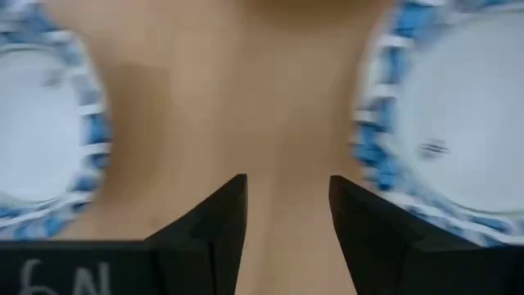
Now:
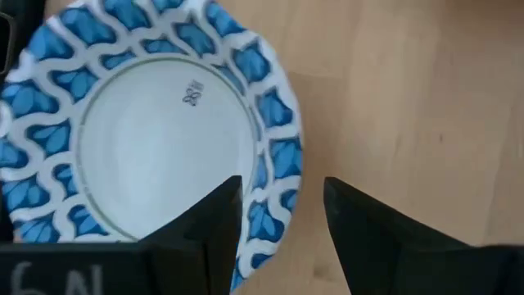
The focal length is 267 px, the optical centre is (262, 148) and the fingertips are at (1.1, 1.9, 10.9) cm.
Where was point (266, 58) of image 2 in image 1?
[72, 52]
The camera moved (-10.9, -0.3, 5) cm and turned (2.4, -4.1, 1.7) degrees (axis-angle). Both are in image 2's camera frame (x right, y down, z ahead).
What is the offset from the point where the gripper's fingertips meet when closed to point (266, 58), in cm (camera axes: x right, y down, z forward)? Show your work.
Same point in image 1: (72, 52)
Lens distortion: small
Without the rotation = (72, 52) rotated by (-2.4, 4.1, -1.7) degrees = (99, 74)
Disparity in x = 99 - 266 = -167 px
Pixels from centre = 99 - 262 = -163 px
Depth = (focal length * move right - pixels from centre * move ahead) / disparity = (267 * (-10.9) - (-163) * 5) / (-167) = (-2910.3 - (-815)) / (-167) = -2095.3 / (-167) = 12.5 cm
Right of the camera = (x - centre x) * depth / focal length = (266 - 262) * 12.5 / 267 = 0.2 cm
Down from the camera = (y - centre y) * depth / focal length = (58 - 148) * 12.5 / 267 = -4.2 cm
Offset = (right, down, depth) - fingertips = (0.2, -4.2, 12.5) - (1.1, 1.9, 10.9) = (-0.9, -6.1, 1.6) cm
Between the fingers? no
